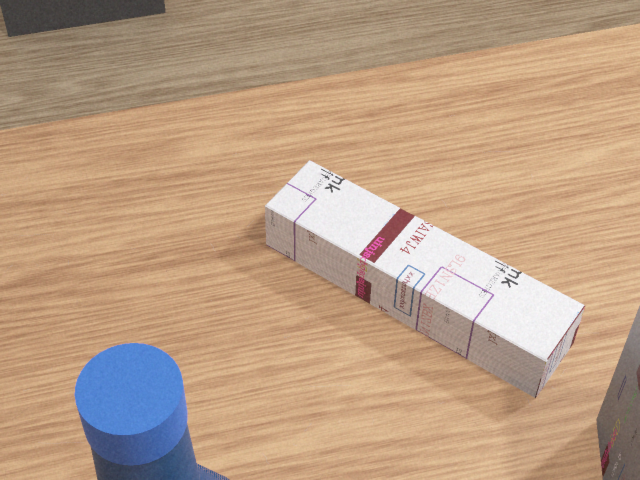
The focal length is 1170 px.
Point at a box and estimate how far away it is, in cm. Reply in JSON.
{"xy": [424, 277], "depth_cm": 67.8}
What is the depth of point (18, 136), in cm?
80.2
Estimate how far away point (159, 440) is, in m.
0.323
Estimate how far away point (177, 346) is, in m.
0.694
